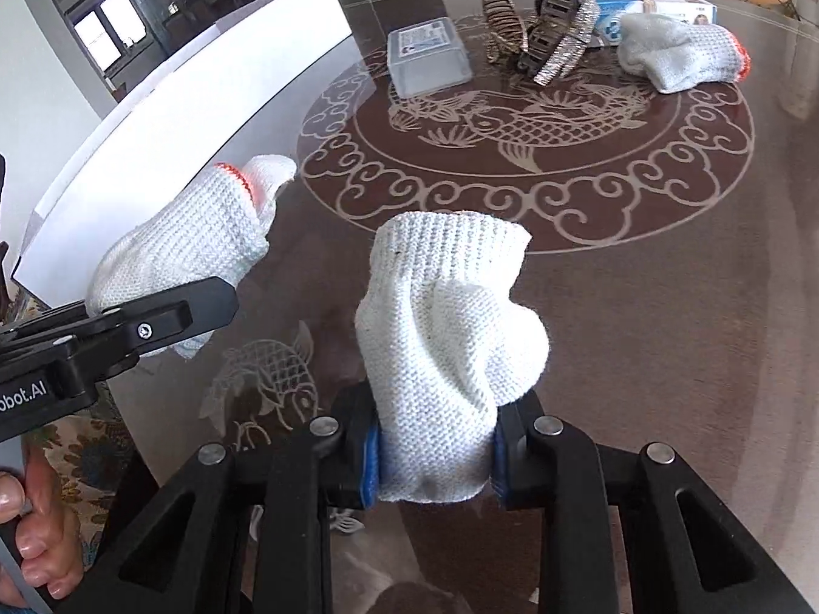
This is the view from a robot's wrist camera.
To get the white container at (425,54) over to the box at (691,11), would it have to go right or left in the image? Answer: right
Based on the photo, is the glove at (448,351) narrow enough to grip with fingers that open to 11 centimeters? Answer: yep
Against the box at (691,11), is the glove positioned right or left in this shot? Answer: left
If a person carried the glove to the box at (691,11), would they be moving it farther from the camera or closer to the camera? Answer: farther
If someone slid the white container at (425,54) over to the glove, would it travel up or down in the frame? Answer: down
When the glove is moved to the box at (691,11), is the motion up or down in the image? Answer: up
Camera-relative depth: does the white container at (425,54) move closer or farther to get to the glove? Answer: closer
